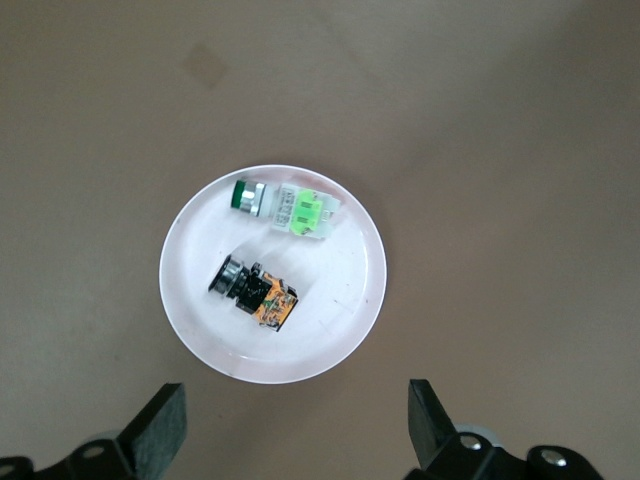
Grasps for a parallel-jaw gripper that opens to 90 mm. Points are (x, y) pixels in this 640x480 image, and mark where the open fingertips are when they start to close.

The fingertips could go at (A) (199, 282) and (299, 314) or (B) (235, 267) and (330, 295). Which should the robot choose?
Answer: A

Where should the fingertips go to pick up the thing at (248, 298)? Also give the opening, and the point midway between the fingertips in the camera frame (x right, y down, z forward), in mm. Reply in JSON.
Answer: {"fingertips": [[235, 313], [276, 259]], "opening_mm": 57, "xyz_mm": [-57, 36, 326]}

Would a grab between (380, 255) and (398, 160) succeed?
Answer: No

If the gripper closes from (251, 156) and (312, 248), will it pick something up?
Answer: Yes

